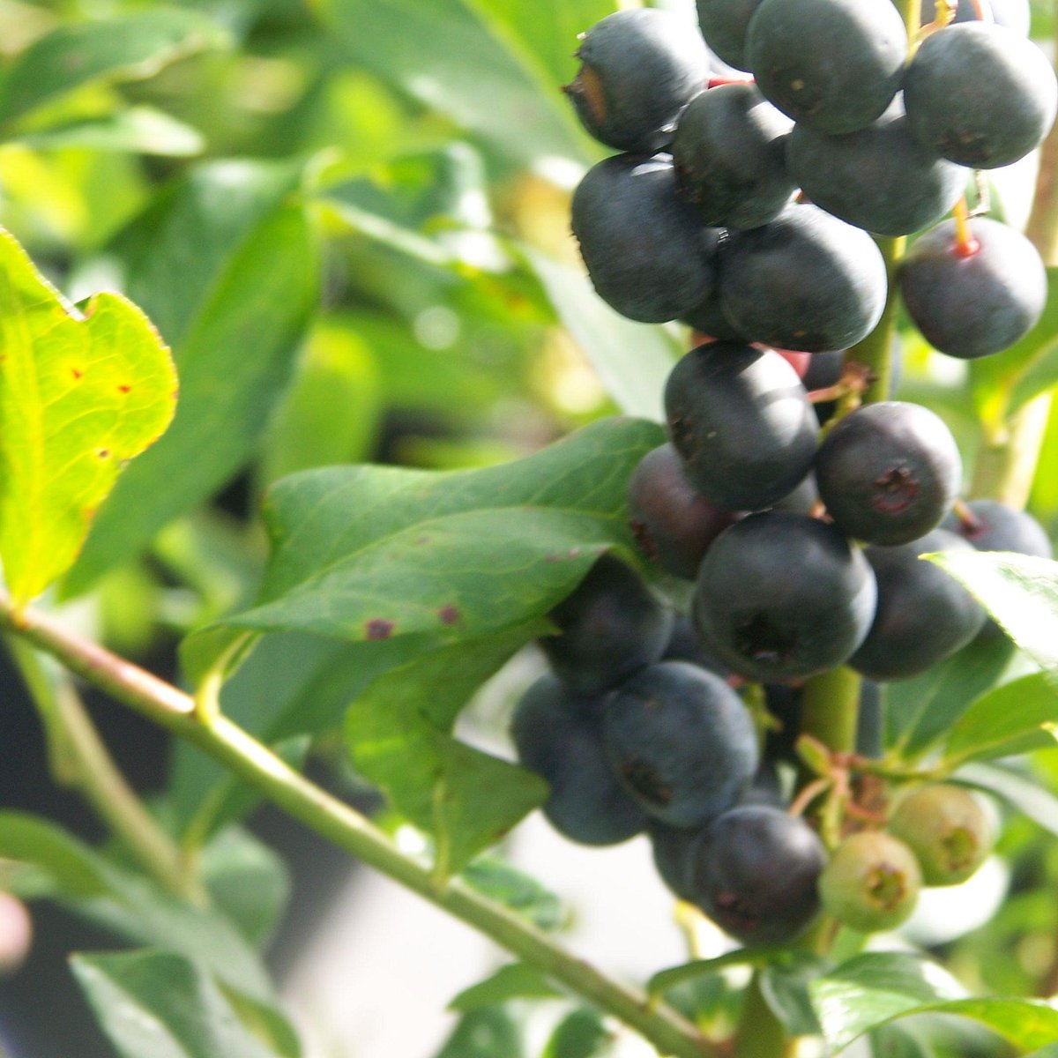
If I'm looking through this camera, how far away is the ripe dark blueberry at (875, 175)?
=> 15.7 cm
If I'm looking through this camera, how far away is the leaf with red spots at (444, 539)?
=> 18.6 cm
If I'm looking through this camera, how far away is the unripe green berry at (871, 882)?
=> 18.5 cm
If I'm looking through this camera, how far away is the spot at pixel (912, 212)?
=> 15.9 cm
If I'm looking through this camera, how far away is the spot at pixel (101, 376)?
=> 18.3 cm
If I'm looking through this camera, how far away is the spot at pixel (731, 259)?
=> 16.5 cm
